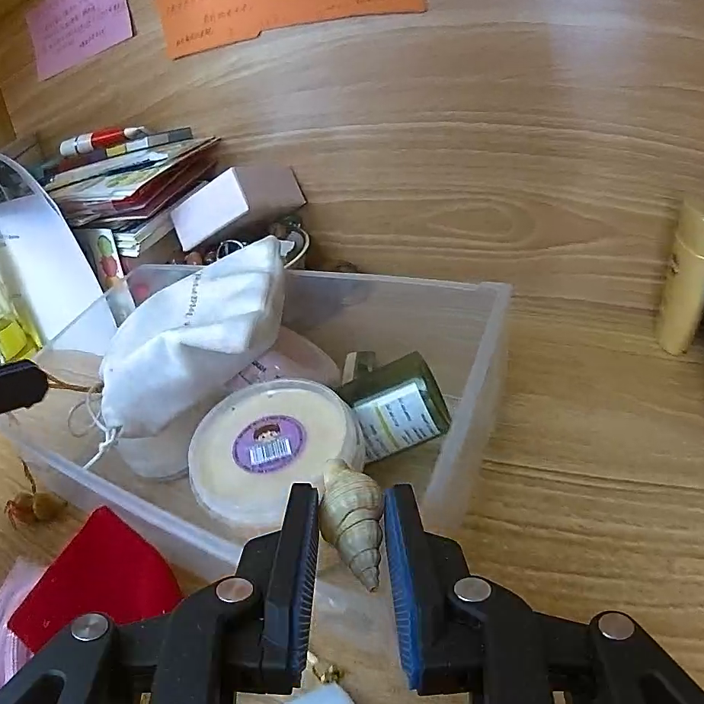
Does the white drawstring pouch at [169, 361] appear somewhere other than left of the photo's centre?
no
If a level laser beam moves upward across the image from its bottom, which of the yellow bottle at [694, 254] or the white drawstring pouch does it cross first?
the white drawstring pouch
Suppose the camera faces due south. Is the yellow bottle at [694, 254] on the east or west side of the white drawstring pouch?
west
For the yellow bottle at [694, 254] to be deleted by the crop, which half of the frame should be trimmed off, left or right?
right
